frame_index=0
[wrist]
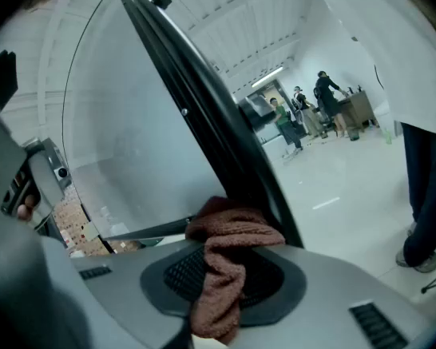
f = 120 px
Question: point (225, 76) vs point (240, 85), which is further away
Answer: Point (240, 85) is further away.

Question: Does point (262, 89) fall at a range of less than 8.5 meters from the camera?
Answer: Yes

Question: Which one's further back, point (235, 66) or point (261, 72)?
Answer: It's point (261, 72).

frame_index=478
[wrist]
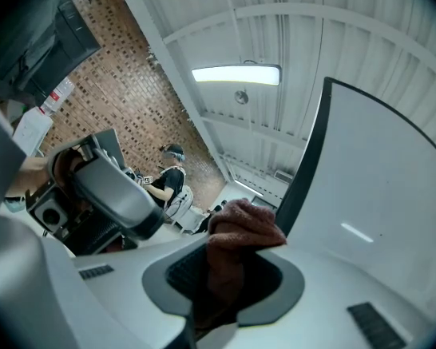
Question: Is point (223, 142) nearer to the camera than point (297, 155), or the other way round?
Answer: That would be point (297, 155).

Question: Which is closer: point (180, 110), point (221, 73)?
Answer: Point (221, 73) is closer.

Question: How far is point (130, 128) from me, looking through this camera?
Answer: Close to 1.57 meters.

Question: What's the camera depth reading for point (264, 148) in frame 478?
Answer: Depth: 2.45 meters.

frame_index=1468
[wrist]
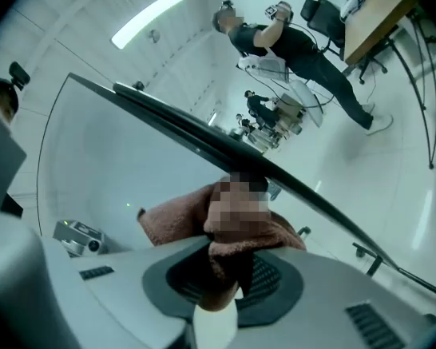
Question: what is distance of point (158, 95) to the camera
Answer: Around 2.01 meters.

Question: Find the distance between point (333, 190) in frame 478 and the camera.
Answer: 0.10 meters, roughly.

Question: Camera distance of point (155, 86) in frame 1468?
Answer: Around 1.65 meters.

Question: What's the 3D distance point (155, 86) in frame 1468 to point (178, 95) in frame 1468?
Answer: Just about 0.94 meters.

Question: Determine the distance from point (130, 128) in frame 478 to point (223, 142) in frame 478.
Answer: I'd say 2.35 meters.

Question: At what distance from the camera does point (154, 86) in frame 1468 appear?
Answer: It's roughly 1.65 meters from the lens.

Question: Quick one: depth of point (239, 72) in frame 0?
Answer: The depth is 2.56 meters.

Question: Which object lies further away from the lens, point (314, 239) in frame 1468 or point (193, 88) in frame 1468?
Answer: Point (193, 88) in frame 1468 is more distant.

